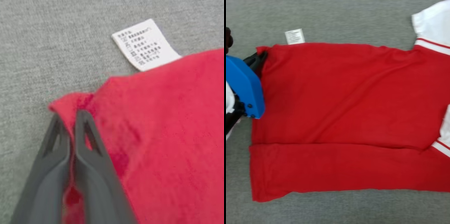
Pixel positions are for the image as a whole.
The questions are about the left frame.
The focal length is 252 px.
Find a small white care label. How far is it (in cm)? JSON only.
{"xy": [144, 44], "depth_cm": 13.1}
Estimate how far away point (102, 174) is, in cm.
7.2
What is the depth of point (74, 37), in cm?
12.8
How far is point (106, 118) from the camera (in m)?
0.11
